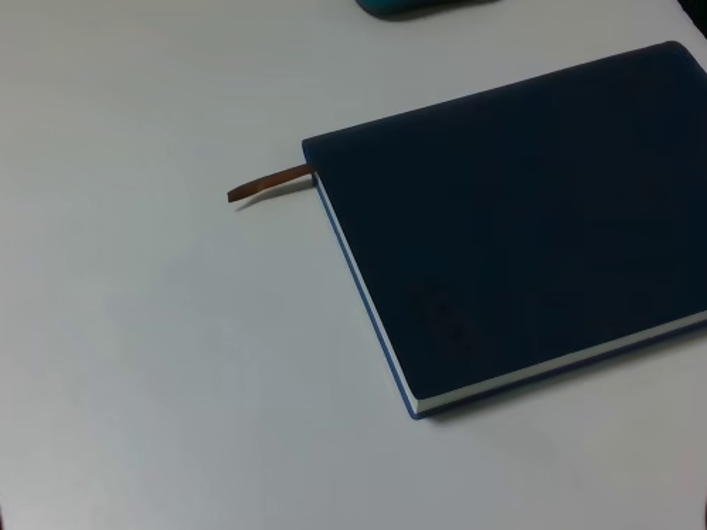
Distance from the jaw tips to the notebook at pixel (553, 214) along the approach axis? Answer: 11.1 in.
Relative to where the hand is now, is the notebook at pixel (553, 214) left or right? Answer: Right.
